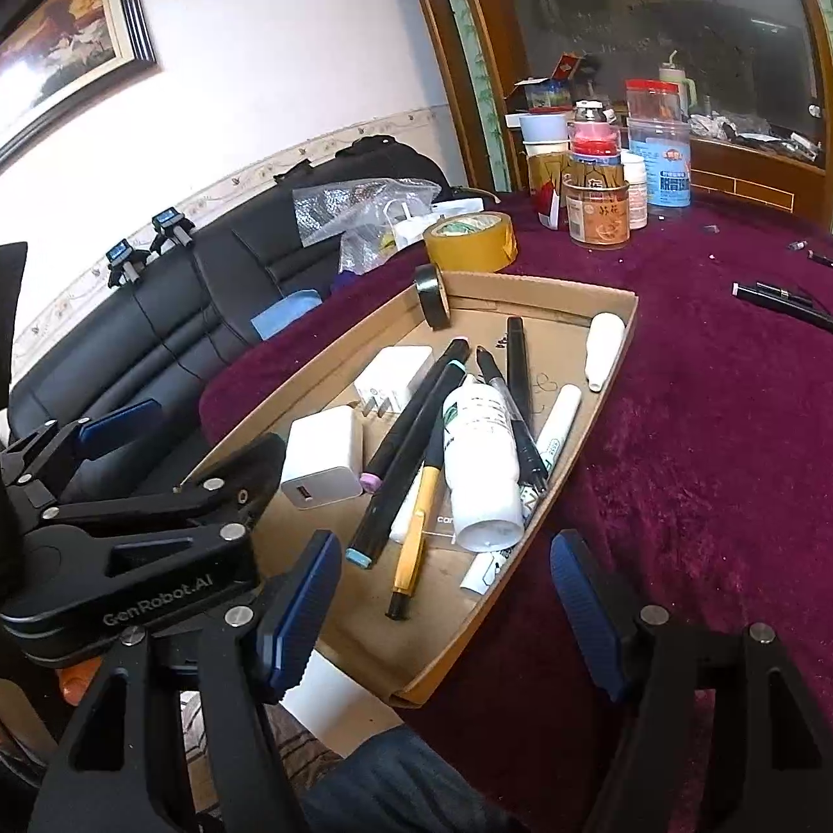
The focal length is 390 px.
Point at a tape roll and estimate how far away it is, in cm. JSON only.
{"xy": [478, 241], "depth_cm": 40.1}
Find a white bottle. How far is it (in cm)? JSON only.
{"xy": [482, 470], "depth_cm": 16.6}
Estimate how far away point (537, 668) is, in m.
0.15
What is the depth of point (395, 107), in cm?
132.8
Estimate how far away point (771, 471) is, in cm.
18.6
